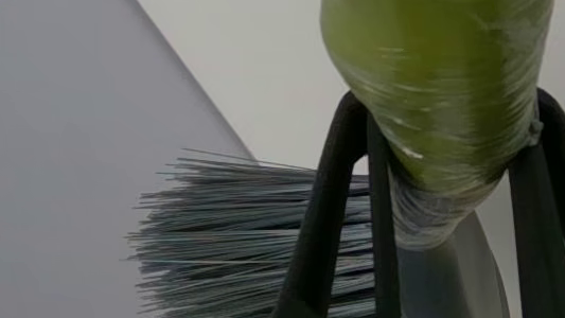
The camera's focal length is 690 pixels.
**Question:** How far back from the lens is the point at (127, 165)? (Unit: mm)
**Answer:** The depth is 390 mm.

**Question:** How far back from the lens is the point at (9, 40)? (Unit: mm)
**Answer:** The depth is 395 mm.

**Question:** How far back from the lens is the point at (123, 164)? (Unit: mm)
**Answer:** The depth is 389 mm.

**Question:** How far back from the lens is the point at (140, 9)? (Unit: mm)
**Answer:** The depth is 430 mm.

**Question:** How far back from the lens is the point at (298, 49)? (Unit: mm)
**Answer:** The depth is 341 mm.

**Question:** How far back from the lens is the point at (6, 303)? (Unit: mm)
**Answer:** The depth is 346 mm.

